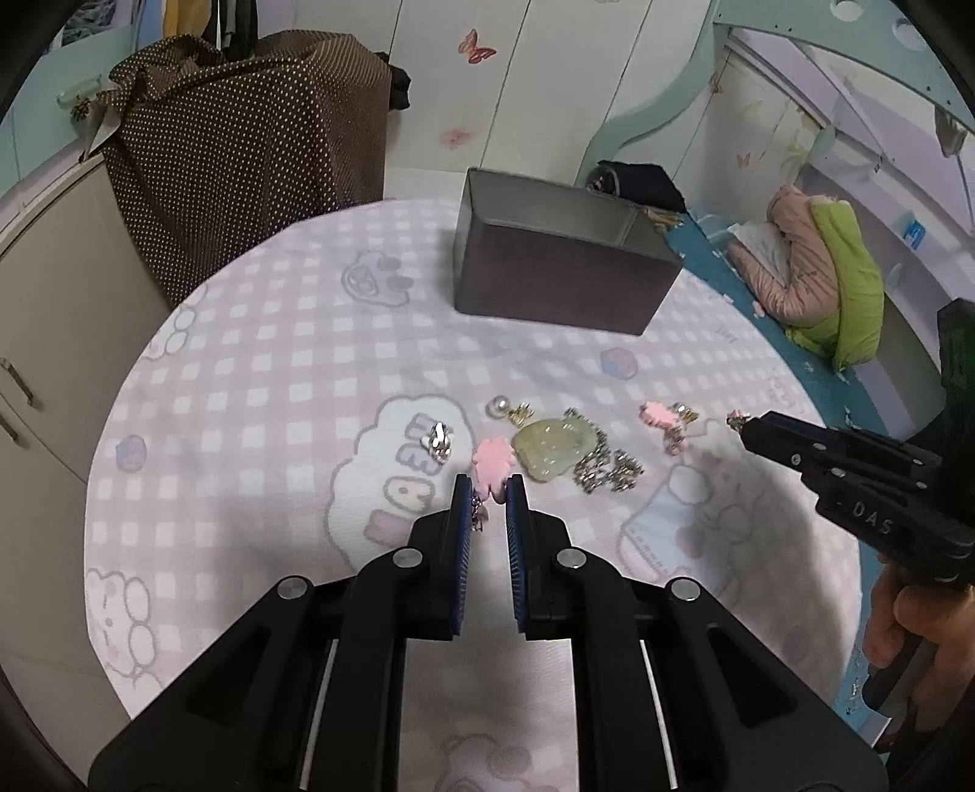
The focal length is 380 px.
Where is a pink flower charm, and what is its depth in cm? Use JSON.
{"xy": [492, 462], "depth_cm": 16.7}
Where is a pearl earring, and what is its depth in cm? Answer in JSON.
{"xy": [498, 406], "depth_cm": 19.6}
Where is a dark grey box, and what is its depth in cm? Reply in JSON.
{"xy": [563, 278], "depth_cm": 21.7}
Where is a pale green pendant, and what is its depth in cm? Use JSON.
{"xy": [551, 448], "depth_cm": 18.0}
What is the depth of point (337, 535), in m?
0.138
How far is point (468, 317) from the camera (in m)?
0.235
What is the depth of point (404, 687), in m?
0.106
